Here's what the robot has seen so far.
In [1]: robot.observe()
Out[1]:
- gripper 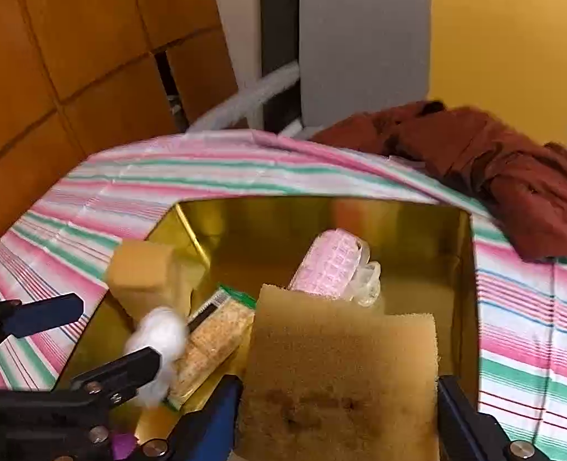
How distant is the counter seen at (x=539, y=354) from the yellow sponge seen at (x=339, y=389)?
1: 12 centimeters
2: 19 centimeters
2
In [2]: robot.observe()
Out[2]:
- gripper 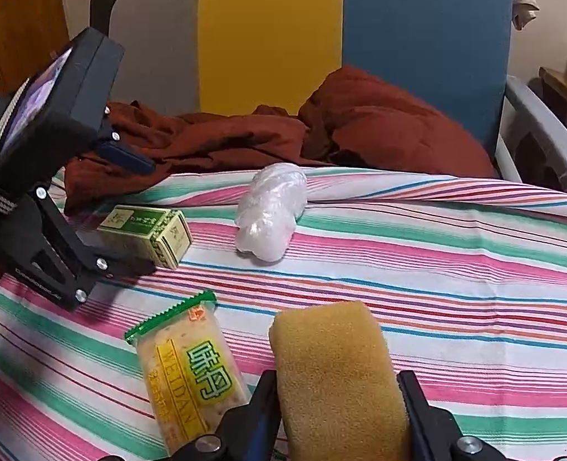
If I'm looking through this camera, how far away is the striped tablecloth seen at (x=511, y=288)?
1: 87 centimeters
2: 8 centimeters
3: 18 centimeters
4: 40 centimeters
3
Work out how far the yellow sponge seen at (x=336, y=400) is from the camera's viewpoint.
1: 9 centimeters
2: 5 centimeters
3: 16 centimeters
1
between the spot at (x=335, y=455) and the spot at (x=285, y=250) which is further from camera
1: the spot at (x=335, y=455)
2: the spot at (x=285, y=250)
2
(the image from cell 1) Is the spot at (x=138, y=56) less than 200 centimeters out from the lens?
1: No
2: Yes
2
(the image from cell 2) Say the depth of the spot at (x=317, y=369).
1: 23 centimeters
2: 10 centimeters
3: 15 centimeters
2
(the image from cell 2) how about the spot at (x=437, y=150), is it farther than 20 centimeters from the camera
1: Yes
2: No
1
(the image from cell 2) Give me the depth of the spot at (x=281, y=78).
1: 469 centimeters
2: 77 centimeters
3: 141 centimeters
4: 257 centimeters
2
